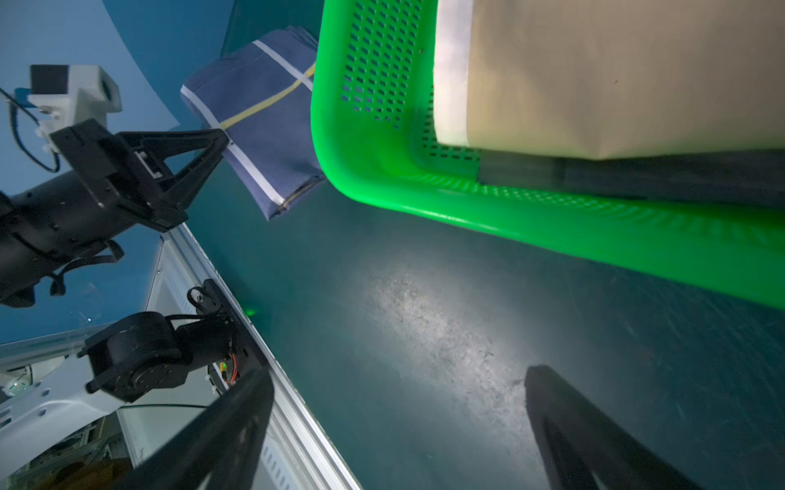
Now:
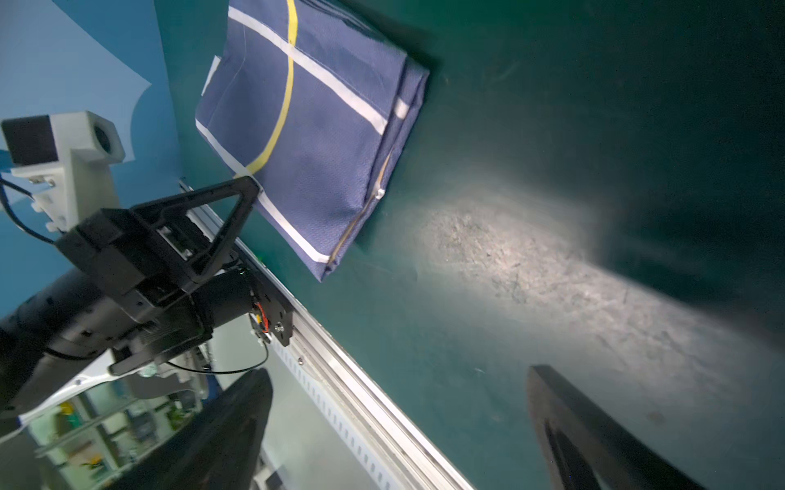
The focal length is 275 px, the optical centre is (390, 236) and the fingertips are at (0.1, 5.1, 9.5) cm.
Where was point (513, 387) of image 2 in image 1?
[450, 473]
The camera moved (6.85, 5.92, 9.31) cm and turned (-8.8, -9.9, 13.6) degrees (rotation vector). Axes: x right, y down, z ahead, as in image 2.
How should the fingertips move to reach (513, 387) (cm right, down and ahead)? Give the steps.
In image 1: (450, 473)
Lens distortion: small, but non-square pixels can throw off triangulation
Estimated depth ≈ 16.6 cm
Right of the camera ≈ 7.4 cm
Down from the camera ≈ 8.5 cm
From the fingertips = (right, down, depth) - fingertips = (7.4, 8.5, 16.6) - (0.1, 5.1, 9.5) = (7.3, 3.4, 7.1) cm
Between the fingers? no
